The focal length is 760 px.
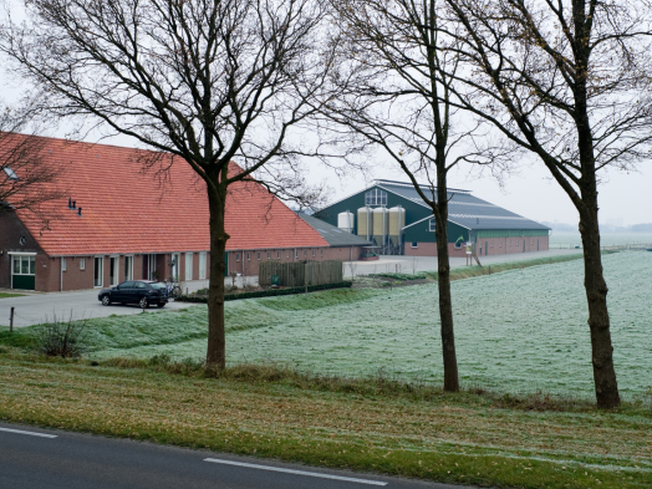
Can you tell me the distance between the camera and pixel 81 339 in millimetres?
29051

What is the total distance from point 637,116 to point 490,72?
3.28 meters

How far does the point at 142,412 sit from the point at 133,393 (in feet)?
7.92

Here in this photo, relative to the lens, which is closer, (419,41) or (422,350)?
(419,41)

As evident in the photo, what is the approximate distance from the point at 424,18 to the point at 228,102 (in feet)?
18.7

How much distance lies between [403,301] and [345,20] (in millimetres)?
33390

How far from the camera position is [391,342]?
31425 mm

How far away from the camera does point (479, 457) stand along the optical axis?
11408mm

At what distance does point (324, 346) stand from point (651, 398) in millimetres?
13837

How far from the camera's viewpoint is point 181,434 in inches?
503

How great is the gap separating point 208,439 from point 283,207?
191ft

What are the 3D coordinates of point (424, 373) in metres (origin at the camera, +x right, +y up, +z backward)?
(3.06, -3.95, -23.48)

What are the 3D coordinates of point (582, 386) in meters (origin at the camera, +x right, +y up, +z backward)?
(7.33, -4.04, -21.50)

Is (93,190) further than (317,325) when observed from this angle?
Yes

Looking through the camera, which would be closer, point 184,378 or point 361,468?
point 361,468

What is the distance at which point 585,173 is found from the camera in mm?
16563

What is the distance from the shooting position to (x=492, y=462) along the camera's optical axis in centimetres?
1106

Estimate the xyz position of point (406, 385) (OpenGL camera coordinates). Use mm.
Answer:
(2067, -3569, -19579)

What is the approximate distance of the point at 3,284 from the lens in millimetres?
47876

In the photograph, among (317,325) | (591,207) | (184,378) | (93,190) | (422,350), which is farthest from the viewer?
(93,190)

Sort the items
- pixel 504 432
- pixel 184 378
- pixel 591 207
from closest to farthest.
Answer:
pixel 504 432, pixel 591 207, pixel 184 378

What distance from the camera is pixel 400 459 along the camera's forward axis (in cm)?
1119

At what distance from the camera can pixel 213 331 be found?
2139 cm
